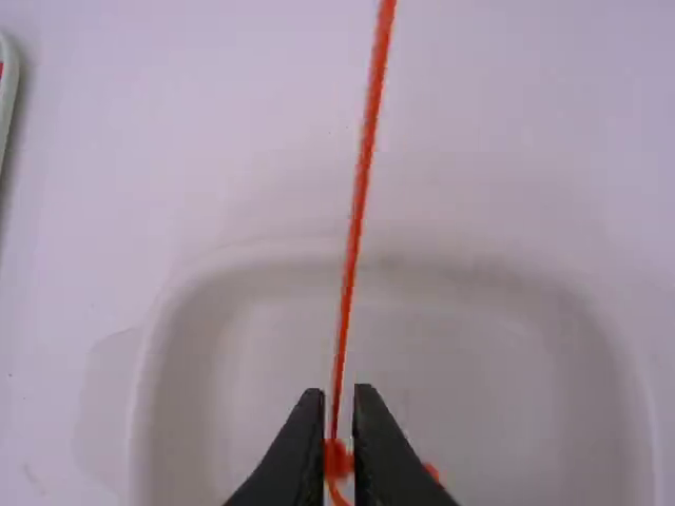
Q: How far away does the point at column 278, row 378 sit from the point where this was shot? Use m. Number only.
A: 0.196
Q: Depth to the point at column 375, row 136, please. Use m. Number only.
A: 0.215
Q: What's the range from the camera to the point at column 554, row 436? Use m. Number only.
A: 0.174
Q: How much distance lies between the dish at column 496, row 348 and the point at column 239, row 333, point to point? Use m. Number only.
A: 0.120
Q: Say how far the point at column 375, row 136 is from the point at column 278, row 378. Use m. Number only.
A: 0.131
